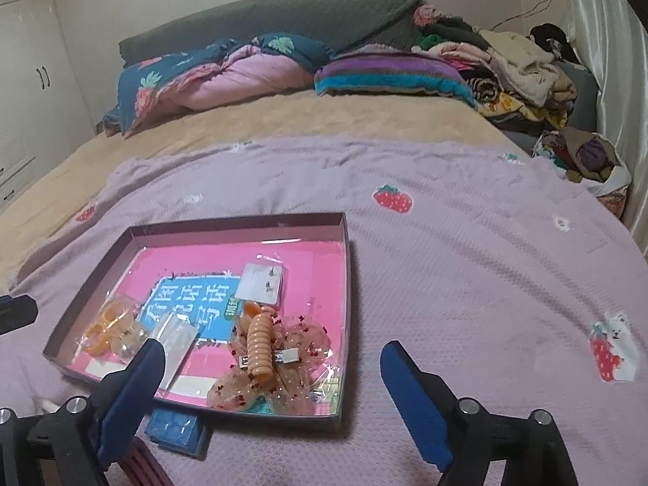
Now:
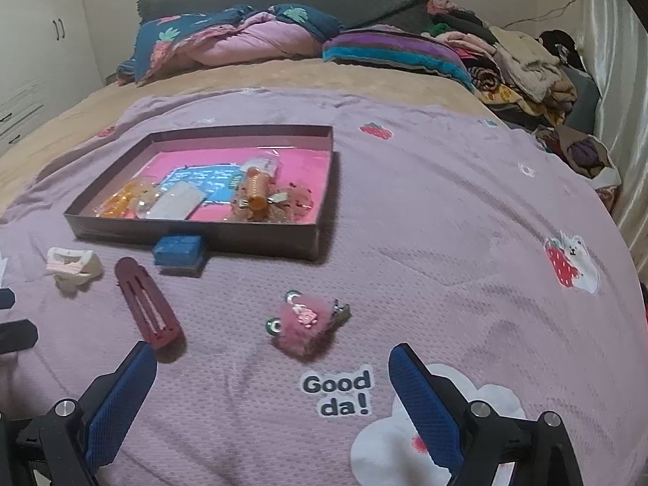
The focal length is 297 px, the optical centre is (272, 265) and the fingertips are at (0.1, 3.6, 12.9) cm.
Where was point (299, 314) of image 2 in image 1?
out of view
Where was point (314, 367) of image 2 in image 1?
out of view
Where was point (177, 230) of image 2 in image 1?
[170, 406]
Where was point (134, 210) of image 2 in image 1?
[118, 354]
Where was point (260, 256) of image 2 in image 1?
[271, 433]
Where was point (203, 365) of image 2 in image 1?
out of view
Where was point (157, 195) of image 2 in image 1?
[141, 333]
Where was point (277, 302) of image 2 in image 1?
out of view
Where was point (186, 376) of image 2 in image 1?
out of view
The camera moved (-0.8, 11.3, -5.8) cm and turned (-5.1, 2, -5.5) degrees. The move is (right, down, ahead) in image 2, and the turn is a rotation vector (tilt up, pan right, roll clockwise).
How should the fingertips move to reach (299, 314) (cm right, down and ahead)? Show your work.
In image 1: out of view, so can't triangulate
Estimated depth ≈ 19.2 cm
Right of the camera = (x - centre x) × depth / focal length = (299 - 272) × 19.2 / 297 = 1.7 cm
Down from the camera = (y - centre y) × depth / focal length = (314 - 265) × 19.2 / 297 = 3.2 cm
From the fingertips = (right, down, depth) - fingertips = (1.7, 3.2, 19.2) - (0.1, 3.6, 12.9) = (1.6, -0.4, 6.3) cm
If I closed now, would that point be between the fingertips? no
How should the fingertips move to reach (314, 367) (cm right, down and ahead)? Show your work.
In image 1: out of view, so can't triangulate
Estimated depth ≈ 19.0 cm
Right of the camera ≈ 2.8 cm
Down from the camera ≈ 6.9 cm
From the fingertips = (right, down, depth) - fingertips = (2.8, 6.9, 19.0) - (0.1, 3.6, 12.9) = (2.7, 3.3, 6.1) cm
If I closed now, would that point be between the fingertips? no
